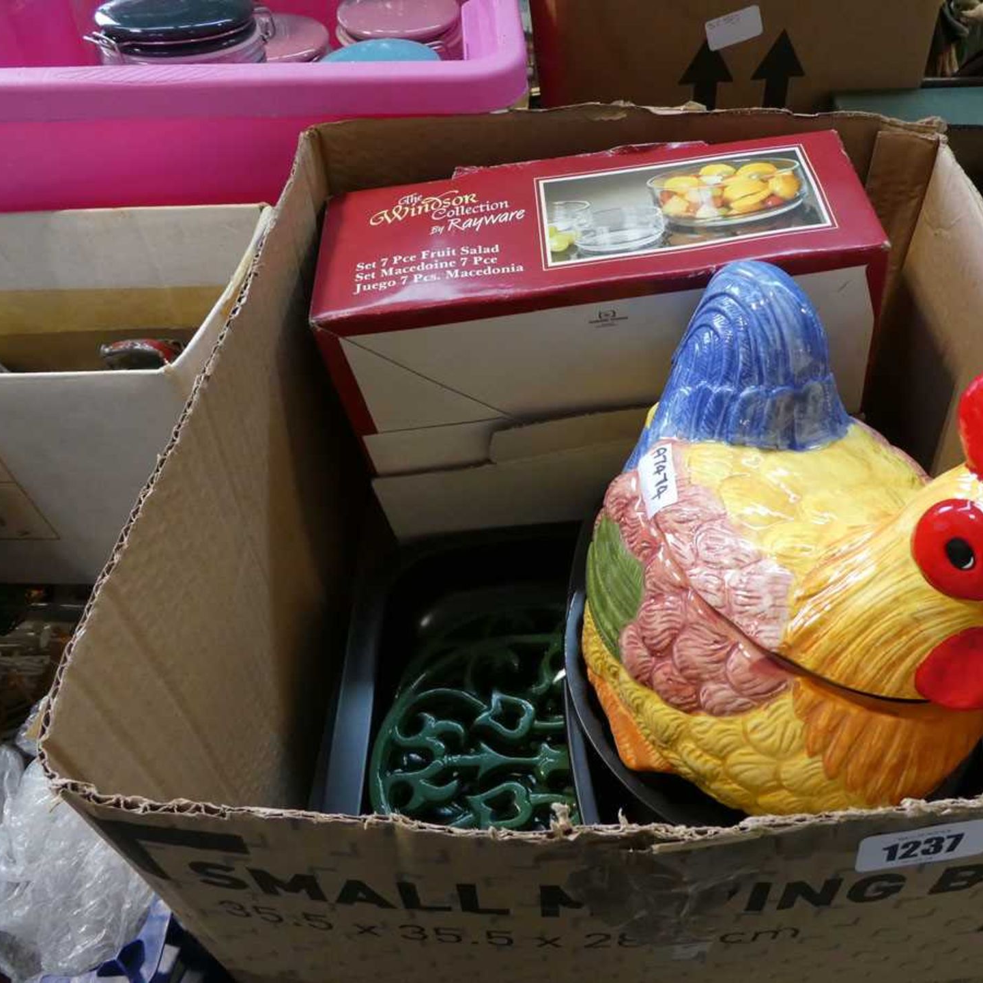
Identify whichever of the blue tail feather seen at (750, 368) and the green cast iron trivet seen at (480, 725) lies farther from the camera.
the green cast iron trivet
width of the blue tail feather seen at (750, 368)? A rough figure will do.
approximately 3 inches
How far away from the viewer does the ceramic rooster cookie jar seen at (824, 569) sit? A rough figure will do.
approximately 20 inches
Give me the depth of the red product box seen at (575, 285). A rough figure will do.
approximately 24 inches
The red product box seen at (575, 285) length? A rough figure will do.
approximately 11 inches
How much distance lies between the green cast iron trivet seen at (480, 725) and the red product box seen at (575, 285), point to point? A rough figure will do.
approximately 9 inches
